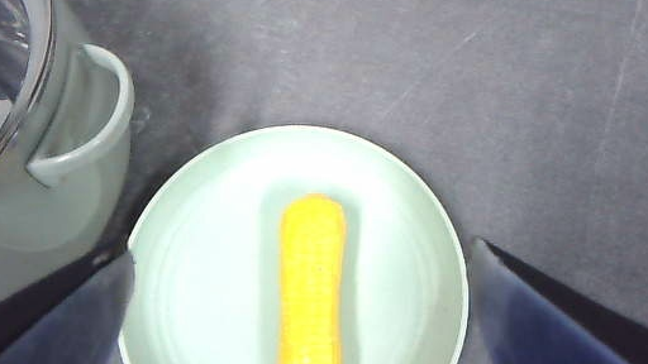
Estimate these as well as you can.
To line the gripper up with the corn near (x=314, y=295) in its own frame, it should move 0.8 cm to the right and 11.8 cm down.
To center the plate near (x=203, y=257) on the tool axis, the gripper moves 6.1 cm to the left and 12.6 cm down.
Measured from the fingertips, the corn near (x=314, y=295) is 18.6 cm away.
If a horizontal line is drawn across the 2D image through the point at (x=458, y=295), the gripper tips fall above it.
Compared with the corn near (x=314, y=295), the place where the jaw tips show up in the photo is higher.
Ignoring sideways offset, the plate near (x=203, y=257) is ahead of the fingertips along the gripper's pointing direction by 19.4 cm.
